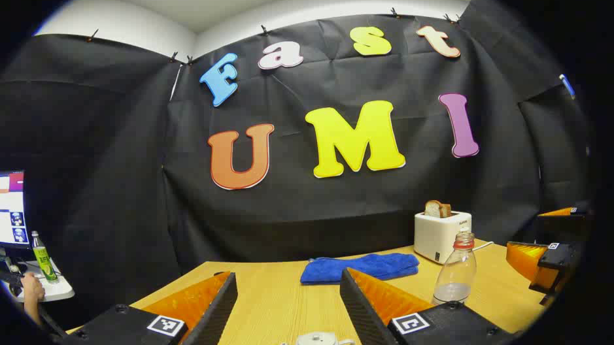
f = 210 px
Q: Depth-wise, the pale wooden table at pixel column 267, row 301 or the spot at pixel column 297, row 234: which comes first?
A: pale wooden table at pixel column 267, row 301
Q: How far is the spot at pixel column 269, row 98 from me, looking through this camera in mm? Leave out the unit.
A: 836
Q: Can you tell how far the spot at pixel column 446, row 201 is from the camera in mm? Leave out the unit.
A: 657
